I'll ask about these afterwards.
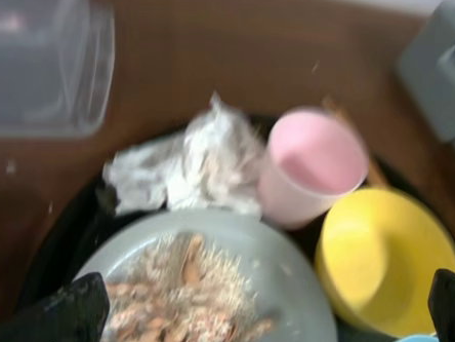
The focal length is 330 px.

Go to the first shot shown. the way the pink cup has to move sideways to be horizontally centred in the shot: left.
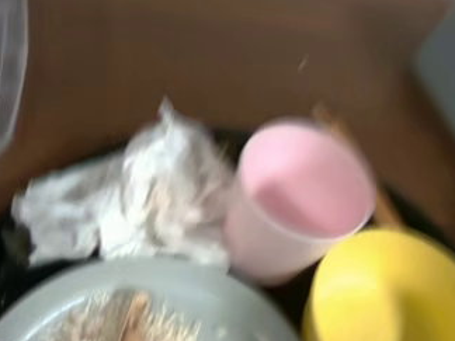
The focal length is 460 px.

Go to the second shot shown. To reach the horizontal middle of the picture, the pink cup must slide left.
